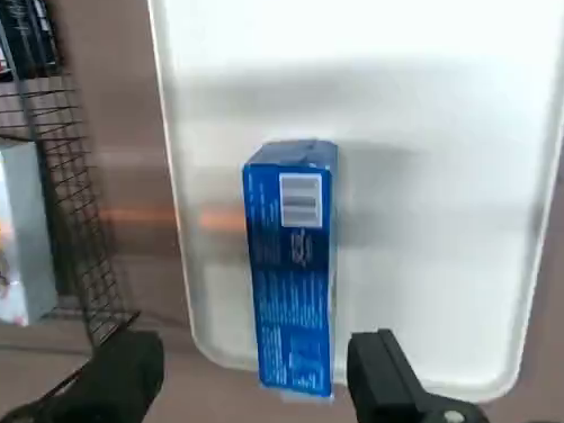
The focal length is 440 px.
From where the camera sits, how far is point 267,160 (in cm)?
26.9

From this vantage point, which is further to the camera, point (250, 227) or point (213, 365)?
point (213, 365)

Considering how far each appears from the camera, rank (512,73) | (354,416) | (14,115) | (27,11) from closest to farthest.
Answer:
(512,73)
(27,11)
(14,115)
(354,416)

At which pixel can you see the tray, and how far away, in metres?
(450, 153), 0.293 metres

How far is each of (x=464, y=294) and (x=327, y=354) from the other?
0.116 metres

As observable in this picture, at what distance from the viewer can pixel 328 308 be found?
0.939 ft

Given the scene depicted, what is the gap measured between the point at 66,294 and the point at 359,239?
0.290 m

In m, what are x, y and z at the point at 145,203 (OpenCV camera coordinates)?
(-0.115, -0.007, 0.368)

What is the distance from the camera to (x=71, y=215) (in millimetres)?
391

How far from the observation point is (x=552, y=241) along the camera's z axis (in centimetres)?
29.8

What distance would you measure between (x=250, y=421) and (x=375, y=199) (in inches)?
10.29

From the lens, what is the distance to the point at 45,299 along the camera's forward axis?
39.2cm

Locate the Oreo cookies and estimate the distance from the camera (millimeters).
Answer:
(292,264), 279 millimeters

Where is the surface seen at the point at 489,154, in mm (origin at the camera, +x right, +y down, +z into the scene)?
(138, -38, 287)

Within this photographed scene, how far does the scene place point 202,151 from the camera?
0.337m

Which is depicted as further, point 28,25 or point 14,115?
point 14,115

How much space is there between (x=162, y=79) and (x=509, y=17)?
0.234 metres

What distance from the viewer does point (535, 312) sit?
320mm

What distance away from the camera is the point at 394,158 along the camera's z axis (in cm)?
30.3
